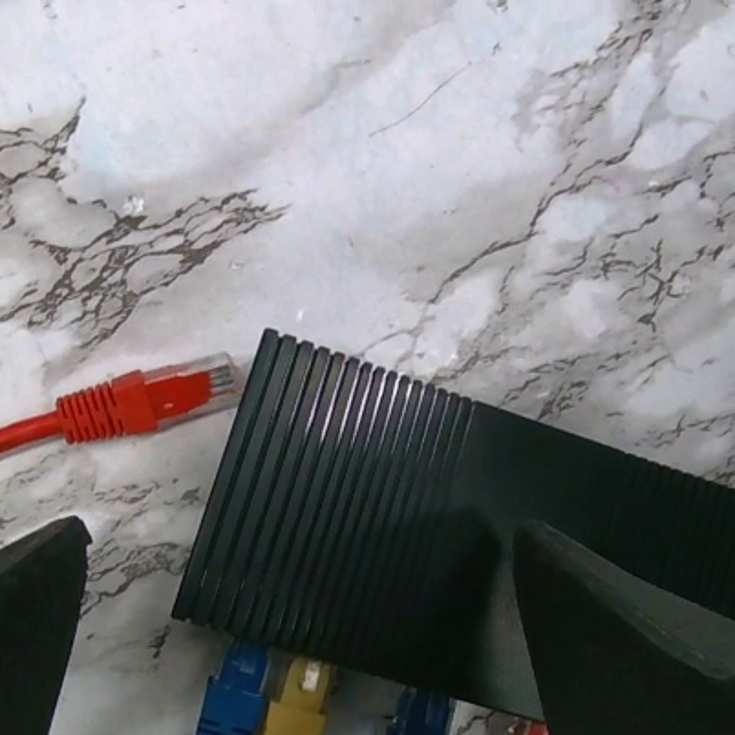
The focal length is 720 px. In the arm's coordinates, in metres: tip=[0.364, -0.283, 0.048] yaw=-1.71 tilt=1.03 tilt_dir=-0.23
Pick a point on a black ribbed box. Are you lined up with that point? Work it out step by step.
Black ribbed box: at (372, 492)
Spot straight below the gripper: (297, 538)
Error right in the image ≈ 0.017 m
Error up in the image ≈ 0.010 m
Image right, in the arm's axes = (cos(yaw), sin(yaw)) = (cos(-1.71), sin(-1.71)) = (-0.139, -0.990)
Image up, in the arm's axes = (-sin(yaw), cos(yaw)) = (0.990, -0.139)
Move = error right · image right + error up · image up = 0.017 · (-0.139, -0.990) + 0.010 · (0.990, -0.139) = (0.008, -0.018) m
New position = tip + move = (0.364, -0.283) + (0.008, -0.018) = (0.372, -0.301) m
Length of the move = √(0.008² + (-0.018)²) = 0.01970 m
Lined up (within 0.02 m)? 0.01970 < 0.02, so yes
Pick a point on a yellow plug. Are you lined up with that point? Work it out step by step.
Yellow plug: at (295, 721)
Spot straight below the gripper: (297, 538)
Error right in the image ≈ 0.002 m
Error up in the image ≈ -0.040 m
Image right, in the arm's axes = (cos(yaw), sin(yaw)) = (cos(-1.71), sin(-1.71)) = (-0.139, -0.990)
Image up, in the arm's axes = (-sin(yaw), cos(yaw)) = (0.990, -0.139)
Move = error right · image right + error up · image up = 0.002 · (-0.139, -0.990) + (-0.040) · (0.990, -0.139) = (-0.040, 0.004) m
New position = tip + move = (0.364, -0.283) + (-0.040, 0.004) = (0.324, -0.279) m
Length of the move = √((-0.040)² + 0.004²) = 0.040 m
Lined up (within 0.02 m)? 0.040 ≥ 0.02, so no
